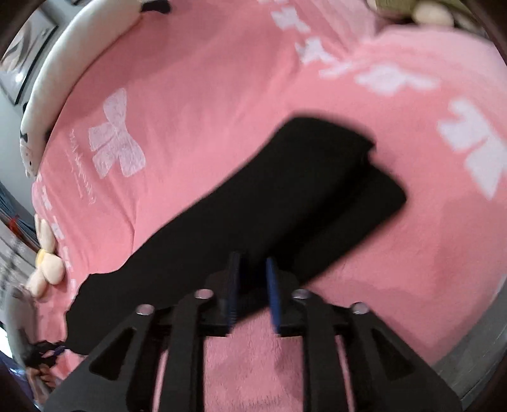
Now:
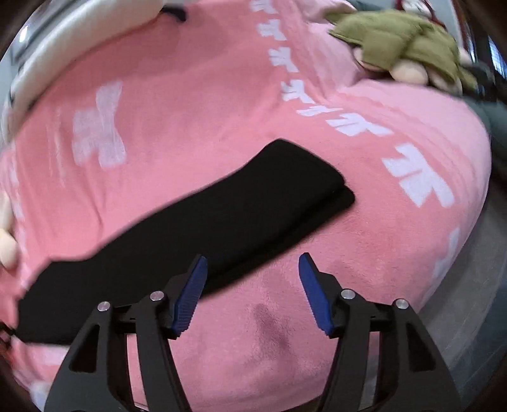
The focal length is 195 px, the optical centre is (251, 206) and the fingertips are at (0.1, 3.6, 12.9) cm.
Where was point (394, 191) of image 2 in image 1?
[460, 176]
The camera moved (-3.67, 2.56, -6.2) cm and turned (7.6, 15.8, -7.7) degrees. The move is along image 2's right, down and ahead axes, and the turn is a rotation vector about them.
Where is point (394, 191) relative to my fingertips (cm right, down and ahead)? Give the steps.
Same point in image 1: (460, 176)
Lens distortion: noticeable, but triangulation still works here
With the camera's turn undone = (460, 176) rotated by (-7.6, -15.8, 7.7) degrees = (369, 225)
Disparity in y = 225 − 191 = 34 px
Pixels from centre = 225 − 206 = 19 px
Depth = (focal length × move down − pixels from centre × move ahead) ÷ disparity = (195 × 2.56 − 19 × (-6.2)) ÷ 34 = (499.2 − (-117.8)) ÷ 34 = 617 ÷ 34 = 18.1 cm
Right of the camera ≈ 16.6 cm
Down from the camera ≈ -1.8 cm
Offset = (right, down, depth) − fingertips = (16.6, -1.8, 18.1) − (0.1, 3.6, 12.9) = (16.5, -5.4, 5.2) cm
Between the fingers? no
